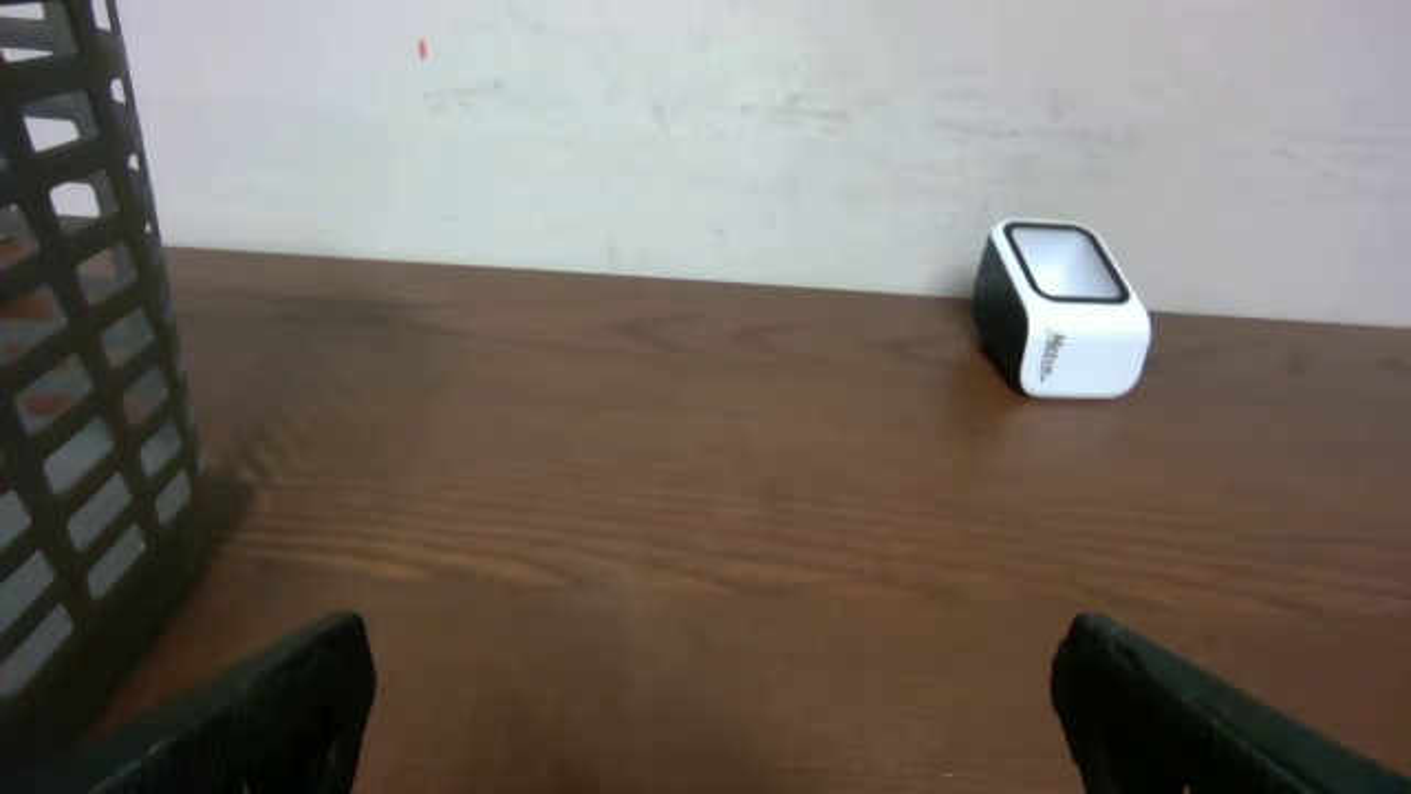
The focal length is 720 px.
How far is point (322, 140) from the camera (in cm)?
53.4
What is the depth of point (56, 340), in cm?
21.4
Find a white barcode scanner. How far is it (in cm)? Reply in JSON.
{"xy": [1061, 312], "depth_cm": 45.8}
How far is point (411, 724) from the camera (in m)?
0.257
